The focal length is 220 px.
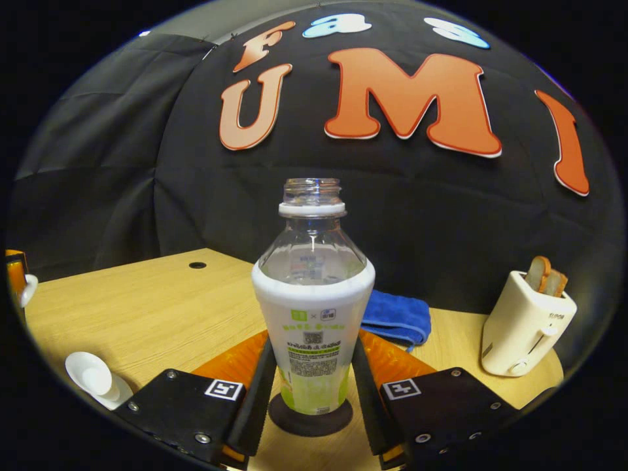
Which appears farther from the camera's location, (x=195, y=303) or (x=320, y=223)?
(x=195, y=303)

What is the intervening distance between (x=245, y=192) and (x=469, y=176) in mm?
494

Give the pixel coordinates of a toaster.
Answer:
(523, 324)

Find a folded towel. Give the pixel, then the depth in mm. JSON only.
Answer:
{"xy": [398, 318], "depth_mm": 299}

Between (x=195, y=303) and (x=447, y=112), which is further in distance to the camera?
(x=195, y=303)

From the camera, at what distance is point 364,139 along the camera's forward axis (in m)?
0.336

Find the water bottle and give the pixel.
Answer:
(313, 307)

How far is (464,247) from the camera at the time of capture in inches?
11.89

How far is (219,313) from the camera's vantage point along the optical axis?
0.994 ft

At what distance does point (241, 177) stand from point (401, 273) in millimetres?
454

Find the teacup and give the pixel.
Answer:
(91,380)

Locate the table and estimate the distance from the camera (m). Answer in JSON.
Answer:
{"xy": [153, 307], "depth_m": 0.273}

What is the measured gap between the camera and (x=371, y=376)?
3.08 inches

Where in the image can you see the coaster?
[310,418]

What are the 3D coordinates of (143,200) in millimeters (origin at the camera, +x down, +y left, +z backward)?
(-157, 642, -591)

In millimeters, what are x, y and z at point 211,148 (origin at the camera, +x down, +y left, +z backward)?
(-296, 303, -526)

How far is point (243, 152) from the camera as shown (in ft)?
1.583

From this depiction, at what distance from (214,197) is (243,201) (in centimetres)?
10.9

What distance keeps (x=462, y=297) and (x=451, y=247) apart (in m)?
0.133

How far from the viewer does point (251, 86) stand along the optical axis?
0.437m

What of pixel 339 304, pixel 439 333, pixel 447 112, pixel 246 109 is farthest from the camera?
pixel 246 109

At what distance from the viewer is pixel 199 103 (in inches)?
21.06

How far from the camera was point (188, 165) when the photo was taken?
1.894 feet
